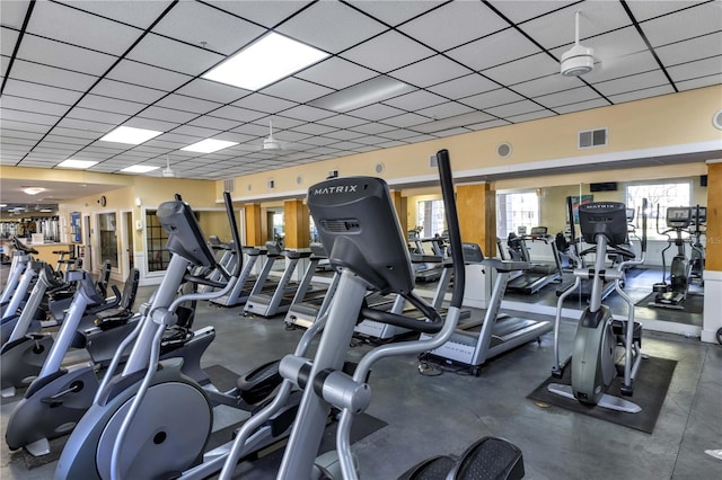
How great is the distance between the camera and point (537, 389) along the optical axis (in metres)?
3.46

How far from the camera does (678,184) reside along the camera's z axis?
510 centimetres

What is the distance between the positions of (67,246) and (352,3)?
12806 mm

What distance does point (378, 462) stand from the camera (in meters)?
2.45

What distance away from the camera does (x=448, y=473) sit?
1.33m

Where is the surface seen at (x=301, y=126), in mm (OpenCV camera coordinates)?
(-808, -1547, 5586)

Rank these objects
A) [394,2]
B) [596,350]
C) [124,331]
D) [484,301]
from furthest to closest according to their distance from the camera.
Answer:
[484,301] → [124,331] → [596,350] → [394,2]

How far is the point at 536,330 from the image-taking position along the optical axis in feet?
15.6

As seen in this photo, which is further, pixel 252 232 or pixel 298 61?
pixel 252 232

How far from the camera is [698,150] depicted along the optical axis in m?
4.33

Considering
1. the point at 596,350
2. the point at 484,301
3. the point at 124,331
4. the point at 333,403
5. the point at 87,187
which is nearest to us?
the point at 333,403

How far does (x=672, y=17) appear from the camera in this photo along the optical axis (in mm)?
2818

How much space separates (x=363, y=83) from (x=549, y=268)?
17.3 feet

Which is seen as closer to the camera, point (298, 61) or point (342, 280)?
point (342, 280)

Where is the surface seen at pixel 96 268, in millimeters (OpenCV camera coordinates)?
(-8111, 882, 12555)

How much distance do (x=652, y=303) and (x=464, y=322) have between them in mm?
3006

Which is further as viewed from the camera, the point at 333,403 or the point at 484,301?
the point at 484,301

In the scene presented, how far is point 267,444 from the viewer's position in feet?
8.39

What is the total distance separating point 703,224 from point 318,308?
16.5 feet

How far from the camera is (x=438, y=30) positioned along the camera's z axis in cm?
296

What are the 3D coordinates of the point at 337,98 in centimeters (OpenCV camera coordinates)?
(-25, -154, 445)

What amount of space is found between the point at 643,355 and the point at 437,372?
2.18 meters

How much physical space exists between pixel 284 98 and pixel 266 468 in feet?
11.4
